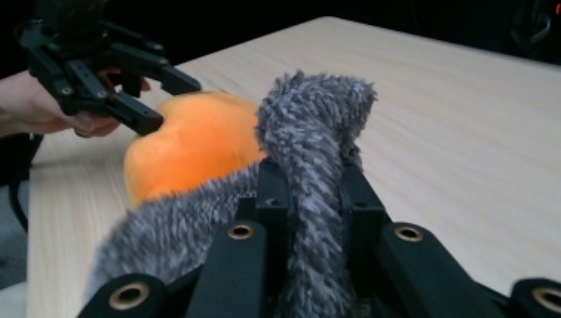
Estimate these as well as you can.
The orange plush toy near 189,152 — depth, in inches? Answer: 8.1 inches
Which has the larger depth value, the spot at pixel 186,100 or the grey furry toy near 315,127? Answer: The spot at pixel 186,100
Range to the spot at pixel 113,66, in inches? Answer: 11.0 inches
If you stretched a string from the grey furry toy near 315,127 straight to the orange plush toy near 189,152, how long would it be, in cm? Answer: 13.3 centimetres
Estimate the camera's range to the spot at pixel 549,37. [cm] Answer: 153.6 centimetres
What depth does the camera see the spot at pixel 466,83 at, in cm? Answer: 41.1 centimetres
